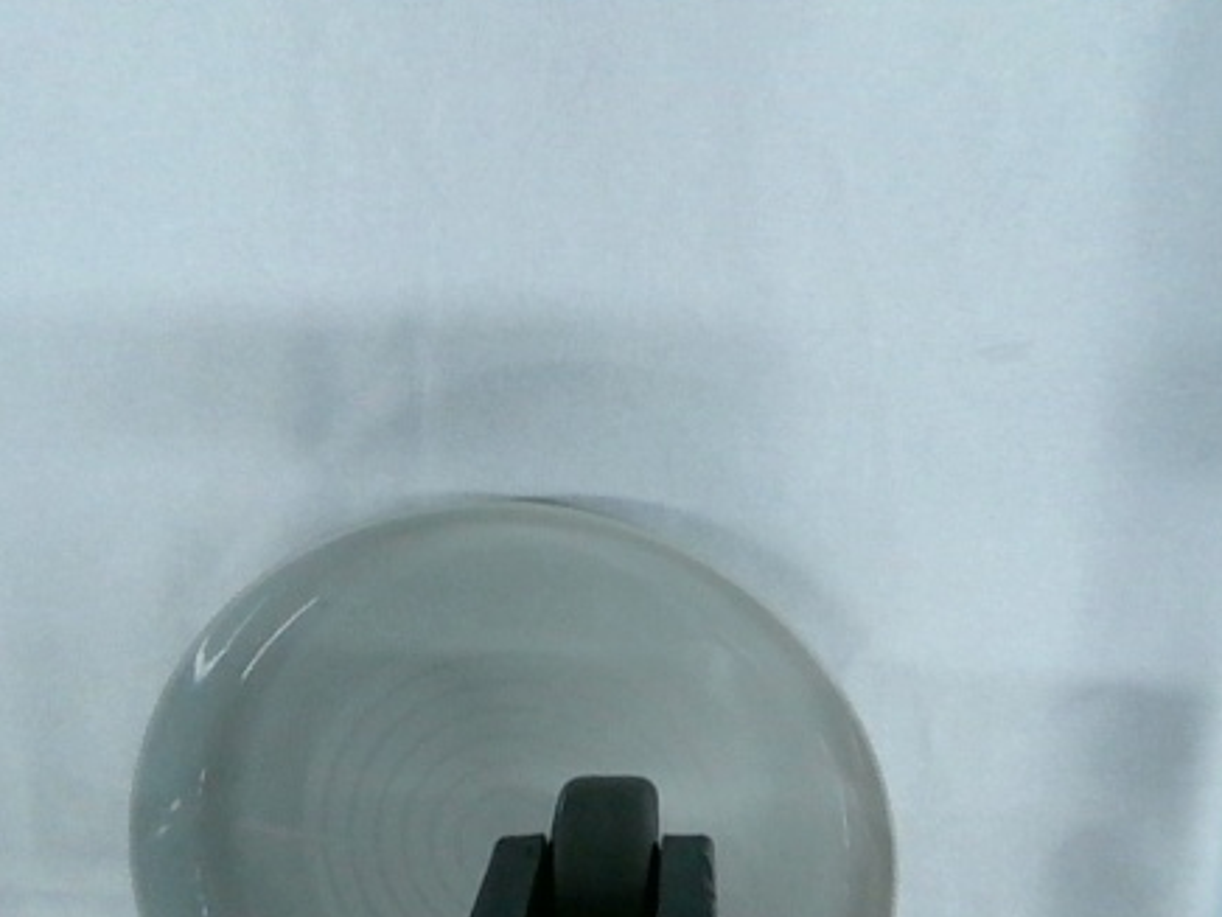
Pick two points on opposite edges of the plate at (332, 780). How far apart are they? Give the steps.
True size ≈ 18.4 cm
Edges: (134, 769), (868, 738)
Size in pixels = √((868 − 134)² + (769 − 738)²) = 735 px
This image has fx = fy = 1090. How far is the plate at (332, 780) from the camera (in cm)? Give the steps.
Distance from the camera = focal length × true size ÷ size in pixels = 1090 × 18.4 ÷ 735 = 27.3 cm
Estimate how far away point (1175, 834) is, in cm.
27.0
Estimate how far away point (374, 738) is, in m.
0.271
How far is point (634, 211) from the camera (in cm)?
24.8
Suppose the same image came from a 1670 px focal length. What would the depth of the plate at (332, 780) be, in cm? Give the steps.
Distance from the camera = focal length × true size ÷ size in pixels = 1670 × 18.4 ÷ 735 = 41.8 cm
